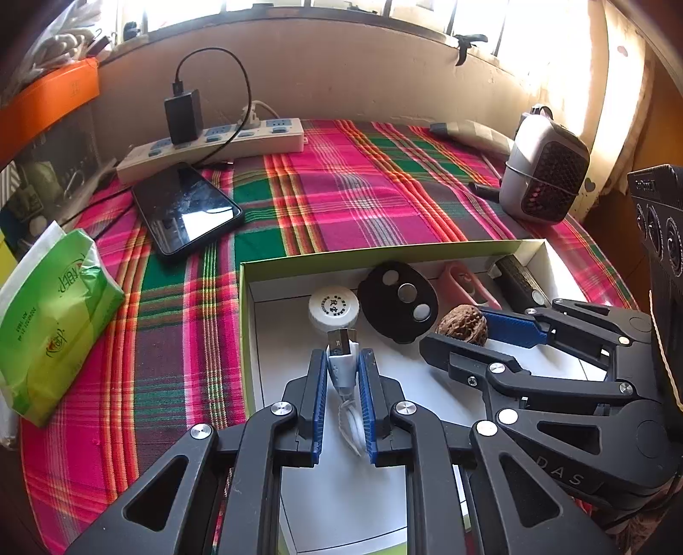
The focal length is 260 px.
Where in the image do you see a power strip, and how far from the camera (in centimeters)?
[212,146], 24.9 centimeters

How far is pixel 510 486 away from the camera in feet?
0.153

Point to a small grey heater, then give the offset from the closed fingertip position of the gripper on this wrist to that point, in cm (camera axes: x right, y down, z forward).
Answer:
[543,171], offset (21.8, -16.3, 6.9)

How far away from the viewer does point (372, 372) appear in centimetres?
10.0

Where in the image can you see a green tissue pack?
(55, 315)

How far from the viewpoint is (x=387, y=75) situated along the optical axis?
36.0 centimetres

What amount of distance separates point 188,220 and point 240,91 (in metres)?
0.313

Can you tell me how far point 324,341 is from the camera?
0.472 ft

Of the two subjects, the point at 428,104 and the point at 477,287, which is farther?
the point at 428,104

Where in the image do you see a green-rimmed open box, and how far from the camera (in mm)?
(383, 252), 147 mm

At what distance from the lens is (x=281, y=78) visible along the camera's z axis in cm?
32.9

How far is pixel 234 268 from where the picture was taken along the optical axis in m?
0.169

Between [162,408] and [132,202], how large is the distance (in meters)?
0.233

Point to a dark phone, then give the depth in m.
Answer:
(188, 208), 0.192 m

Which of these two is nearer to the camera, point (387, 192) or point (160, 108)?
point (387, 192)

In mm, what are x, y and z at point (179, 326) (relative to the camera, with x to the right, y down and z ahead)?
(-100, 22, 139)

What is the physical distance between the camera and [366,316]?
0.148 m

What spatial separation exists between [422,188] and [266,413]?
265 mm

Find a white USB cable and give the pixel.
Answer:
(342, 368)

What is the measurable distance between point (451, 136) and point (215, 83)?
1.378 feet

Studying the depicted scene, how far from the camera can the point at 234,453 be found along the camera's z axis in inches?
2.47

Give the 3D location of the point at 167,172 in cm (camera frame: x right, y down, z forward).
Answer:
(-19.9, -13.5, 23.0)

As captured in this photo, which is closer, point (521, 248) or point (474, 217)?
point (521, 248)
